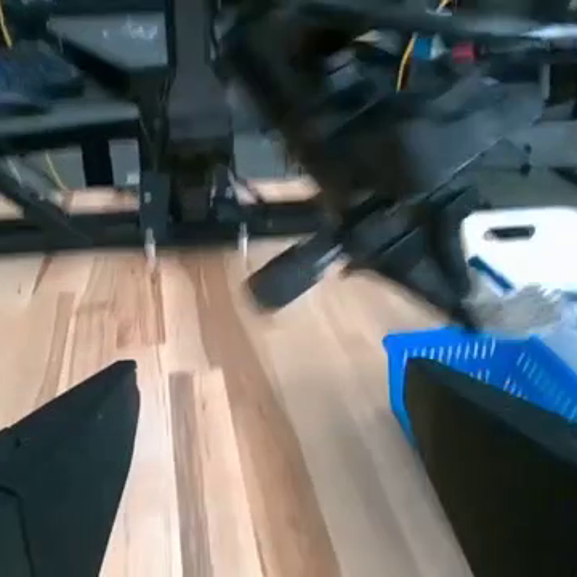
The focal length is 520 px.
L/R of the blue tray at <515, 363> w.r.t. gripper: right
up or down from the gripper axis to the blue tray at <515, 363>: down
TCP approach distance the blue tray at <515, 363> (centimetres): 25.0
